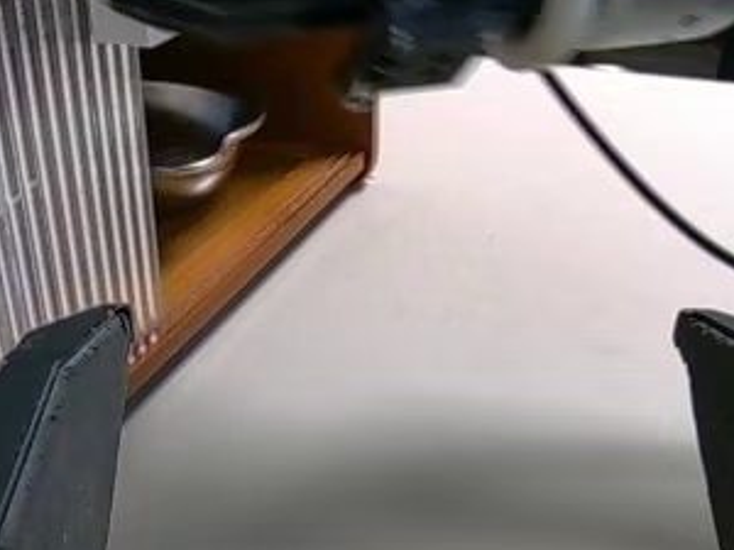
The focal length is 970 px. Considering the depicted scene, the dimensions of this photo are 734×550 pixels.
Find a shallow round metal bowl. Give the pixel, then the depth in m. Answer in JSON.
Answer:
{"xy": [194, 135], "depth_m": 0.482}

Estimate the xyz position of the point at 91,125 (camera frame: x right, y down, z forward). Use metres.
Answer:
(-0.087, -0.047, 0.300)

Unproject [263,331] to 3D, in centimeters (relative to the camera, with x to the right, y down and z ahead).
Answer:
(-4.4, 2.3, 39.7)

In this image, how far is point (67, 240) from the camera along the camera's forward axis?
298mm

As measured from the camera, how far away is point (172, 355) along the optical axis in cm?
37.9

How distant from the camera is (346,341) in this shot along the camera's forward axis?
1.281ft

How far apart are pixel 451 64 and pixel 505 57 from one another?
0.065ft

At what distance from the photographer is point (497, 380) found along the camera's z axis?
363 millimetres

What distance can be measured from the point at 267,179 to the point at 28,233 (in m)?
0.225

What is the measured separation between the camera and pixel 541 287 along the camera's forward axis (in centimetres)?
43.2

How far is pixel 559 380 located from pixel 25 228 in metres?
0.200

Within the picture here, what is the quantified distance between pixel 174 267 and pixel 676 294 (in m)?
0.218

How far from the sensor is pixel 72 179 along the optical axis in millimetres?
296

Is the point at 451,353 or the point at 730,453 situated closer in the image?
the point at 730,453

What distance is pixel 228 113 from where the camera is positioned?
49.3 cm

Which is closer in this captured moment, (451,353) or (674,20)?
(674,20)

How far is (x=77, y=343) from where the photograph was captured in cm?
9.2

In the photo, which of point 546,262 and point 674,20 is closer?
point 674,20
